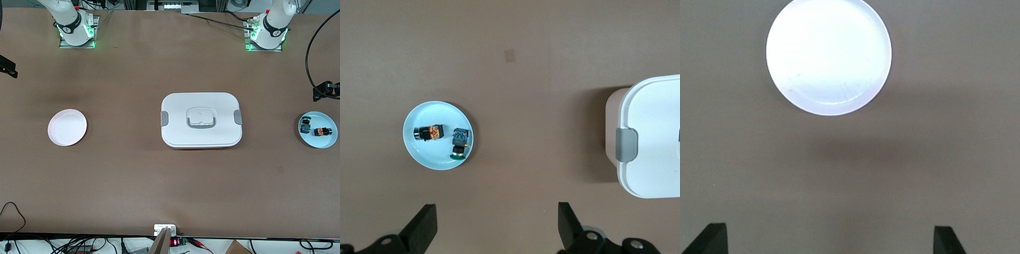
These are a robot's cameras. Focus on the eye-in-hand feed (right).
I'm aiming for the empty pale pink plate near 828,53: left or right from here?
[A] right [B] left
[B] left

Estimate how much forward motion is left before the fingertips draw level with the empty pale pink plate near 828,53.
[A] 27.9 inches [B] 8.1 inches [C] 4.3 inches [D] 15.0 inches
[D] 15.0 inches

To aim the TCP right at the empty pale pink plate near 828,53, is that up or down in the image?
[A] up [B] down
[A] up

